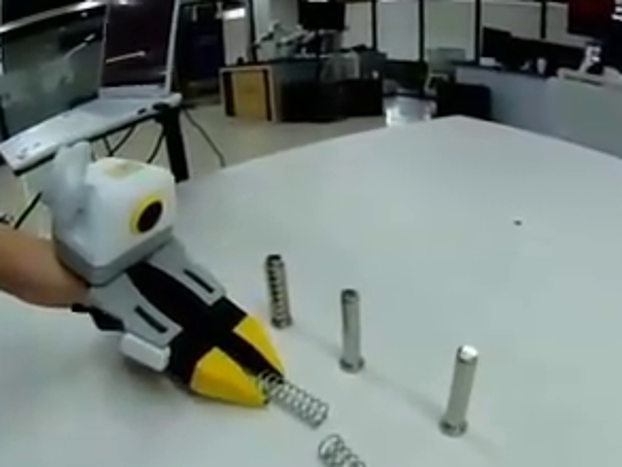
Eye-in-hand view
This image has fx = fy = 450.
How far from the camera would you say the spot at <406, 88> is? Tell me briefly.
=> Looks like 5.406 m.
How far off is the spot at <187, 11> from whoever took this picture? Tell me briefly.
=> Around 5.473 m.
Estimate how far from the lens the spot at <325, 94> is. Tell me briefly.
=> 4.972 m, roughly.
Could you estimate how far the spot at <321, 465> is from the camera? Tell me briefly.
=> The depth is 0.221 m.
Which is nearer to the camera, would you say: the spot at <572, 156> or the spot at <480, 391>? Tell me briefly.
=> Looks like the spot at <480, 391>.
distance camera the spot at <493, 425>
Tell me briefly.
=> The spot at <493, 425> sits about 0.236 m away.
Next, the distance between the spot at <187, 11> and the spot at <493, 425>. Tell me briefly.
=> The distance is about 6.393 m.
